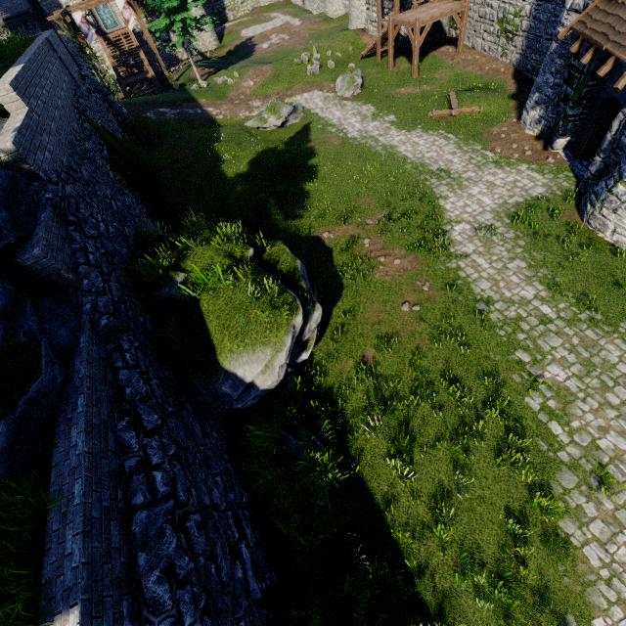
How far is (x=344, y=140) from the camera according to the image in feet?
64.6

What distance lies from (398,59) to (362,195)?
18.1 metres

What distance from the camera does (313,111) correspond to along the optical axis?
76.5ft

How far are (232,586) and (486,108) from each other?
79.3 feet

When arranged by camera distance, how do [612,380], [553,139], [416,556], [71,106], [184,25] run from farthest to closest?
[184,25] > [553,139] > [71,106] > [612,380] > [416,556]

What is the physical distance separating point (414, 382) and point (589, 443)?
14.1ft

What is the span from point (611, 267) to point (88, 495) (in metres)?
15.3

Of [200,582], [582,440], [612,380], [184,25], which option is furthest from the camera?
[184,25]

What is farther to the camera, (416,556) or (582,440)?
(582,440)

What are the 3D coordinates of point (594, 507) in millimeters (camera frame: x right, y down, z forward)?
(6314, 4359, 7027)

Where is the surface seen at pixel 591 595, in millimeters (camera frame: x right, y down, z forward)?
(5550, 5628, 6242)

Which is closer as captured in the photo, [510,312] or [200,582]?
[200,582]

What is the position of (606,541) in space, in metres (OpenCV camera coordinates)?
(6.25, 4.86, 6.66)

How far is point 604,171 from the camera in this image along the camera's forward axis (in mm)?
12055

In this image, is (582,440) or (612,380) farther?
(612,380)

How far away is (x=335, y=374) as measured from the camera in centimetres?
1019

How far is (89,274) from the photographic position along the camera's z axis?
7.30 metres

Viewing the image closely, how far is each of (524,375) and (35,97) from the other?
17.3 metres

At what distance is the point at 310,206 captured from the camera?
1608 centimetres

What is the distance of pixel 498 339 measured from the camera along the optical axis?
32.2 feet

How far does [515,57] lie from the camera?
1992 cm

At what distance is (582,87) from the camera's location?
12898mm

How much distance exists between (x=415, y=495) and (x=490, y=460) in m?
2.12
